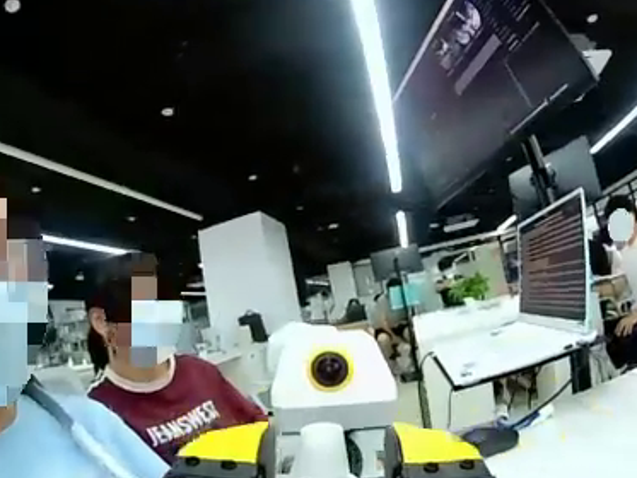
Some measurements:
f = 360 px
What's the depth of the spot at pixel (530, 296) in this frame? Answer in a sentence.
The distance between the camera and the spot at pixel (530, 296) comes out to 70.4 cm.

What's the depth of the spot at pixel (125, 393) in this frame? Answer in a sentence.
The distance between the camera and the spot at pixel (125, 393) comes out to 54.6 cm.

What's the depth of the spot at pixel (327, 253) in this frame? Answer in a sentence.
The distance between the camera and the spot at pixel (327, 253) comes out to 568.0 cm.

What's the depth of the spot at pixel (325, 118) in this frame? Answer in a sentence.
The distance between the camera and the spot at pixel (325, 118) comes out to 326.1 cm.

